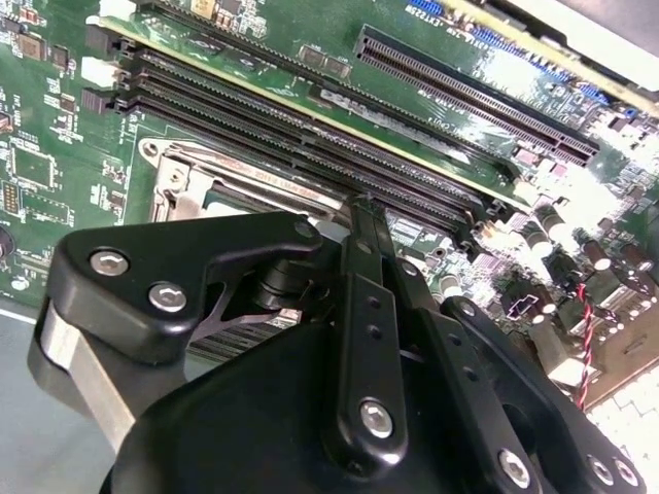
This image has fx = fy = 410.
<question>How far away does pixel (x=106, y=287) sit from the point where this was shot?
A: 10.7 cm B: 7.0 cm C: 16.4 cm D: 25.0 cm</question>
<answer>B: 7.0 cm</answer>
<question>Which has the larger distance to the camera, pixel (x=370, y=255) or pixel (x=541, y=37)?
A: pixel (x=370, y=255) B: pixel (x=541, y=37)</question>
<answer>A: pixel (x=370, y=255)</answer>
<question>How far are pixel (x=362, y=94) and pixel (x=565, y=318) from each other?
A: 13.6 cm B: 27.2 cm C: 6.8 cm D: 3.4 cm</question>
<answer>A: 13.6 cm</answer>
